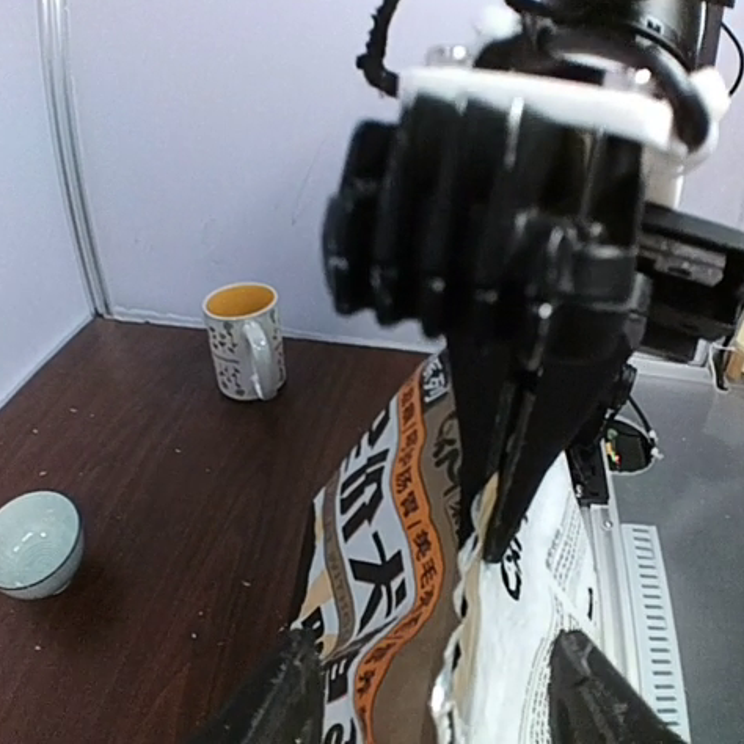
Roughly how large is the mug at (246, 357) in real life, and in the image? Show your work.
Actual size: about 13.8 cm
Endpoints: (238, 285), (251, 399)
Size in the image = sqrt((251 - 238)^2 + (399 - 285)^2) = 115 px
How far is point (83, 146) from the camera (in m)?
0.646
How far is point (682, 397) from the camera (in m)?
0.667
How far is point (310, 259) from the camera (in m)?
0.726
